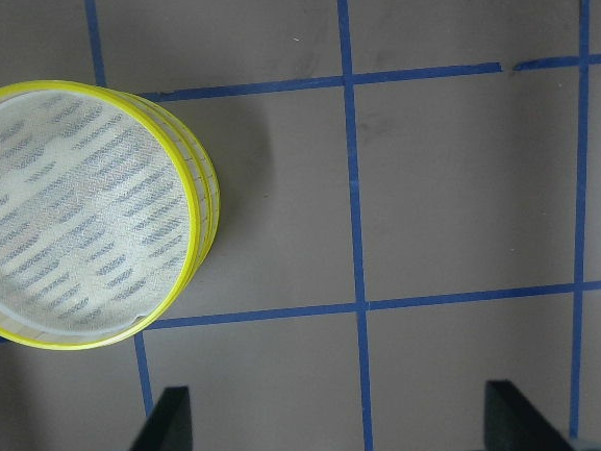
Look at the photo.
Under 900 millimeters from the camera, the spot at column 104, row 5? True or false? true
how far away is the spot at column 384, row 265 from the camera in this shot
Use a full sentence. From where the picture was taken, the spot at column 384, row 265 is about 512 millimeters away.
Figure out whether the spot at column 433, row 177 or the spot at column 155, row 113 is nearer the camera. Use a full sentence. Of the spot at column 155, row 113 and the spot at column 433, row 177, the shallower in depth is the spot at column 155, row 113.
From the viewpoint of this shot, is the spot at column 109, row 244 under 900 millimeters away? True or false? true
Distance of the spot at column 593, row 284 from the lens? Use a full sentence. The estimated depth of the spot at column 593, row 284 from the camera is 520 millimeters.
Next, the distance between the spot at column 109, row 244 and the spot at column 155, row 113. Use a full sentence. The spot at column 155, row 113 lies at a distance from the spot at column 109, row 244 of about 119 millimeters.
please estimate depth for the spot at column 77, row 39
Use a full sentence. Along the camera's viewing axis, the spot at column 77, row 39 is 460 millimeters out.
